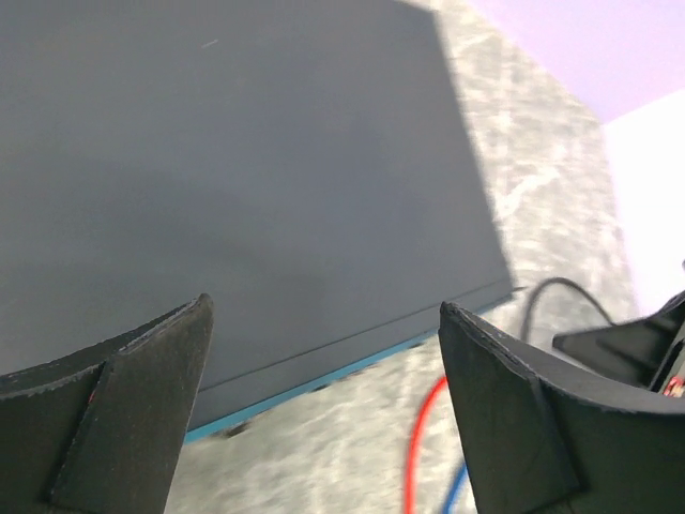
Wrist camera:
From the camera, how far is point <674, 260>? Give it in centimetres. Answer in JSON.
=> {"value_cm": 69.2}
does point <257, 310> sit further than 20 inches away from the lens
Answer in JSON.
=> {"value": false}
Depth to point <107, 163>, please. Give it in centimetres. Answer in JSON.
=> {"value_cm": 19.4}
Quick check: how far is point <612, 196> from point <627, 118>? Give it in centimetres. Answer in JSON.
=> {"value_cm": 17.7}
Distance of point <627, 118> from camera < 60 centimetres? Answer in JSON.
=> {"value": false}
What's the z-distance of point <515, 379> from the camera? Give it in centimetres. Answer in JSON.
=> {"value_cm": 8.5}
